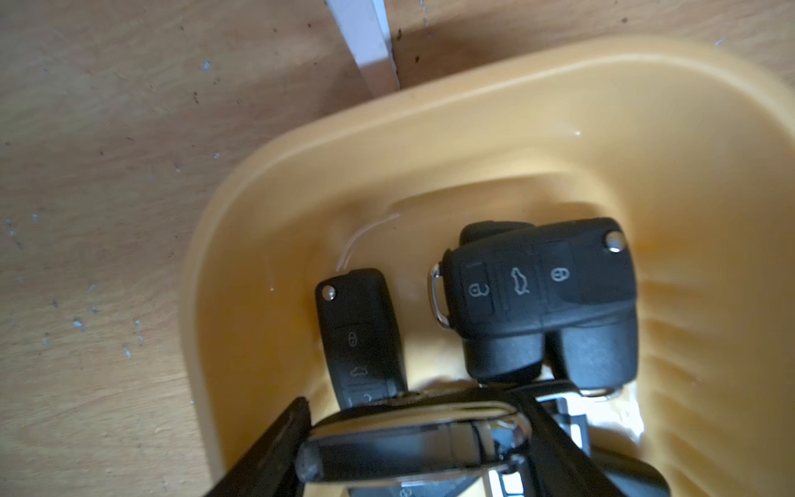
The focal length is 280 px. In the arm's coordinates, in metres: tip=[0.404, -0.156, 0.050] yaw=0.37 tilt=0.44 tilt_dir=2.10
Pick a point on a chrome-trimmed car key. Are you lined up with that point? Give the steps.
Chrome-trimmed car key: at (387, 447)
Spot straight below the gripper: (407, 409)
Offset right in the image ~ -0.002 m
Offset up in the image ~ 0.007 m, ignoring height (the point only appears below the landing spot because of the viewpoint)
Image right, in the arm's axes = (cos(yaw), sin(yaw)) = (cos(0.37), sin(0.37)) = (0.932, 0.362)
Image up, in the arm's axes = (-sin(yaw), cos(yaw)) = (-0.362, 0.932)
Move = offset right * image right + offset up * image up = -0.002 * (0.932, 0.362) + 0.007 * (-0.362, 0.932) = (-0.004, 0.006) m
Target = tip + move = (0.404, -0.156) + (-0.004, 0.006) = (0.400, -0.150) m
Distance to move = sqrt((-0.004)**2 + 0.006**2) = 0.007 m
Lined up (within 0.02 m)? 0.007 < 0.02, so yes
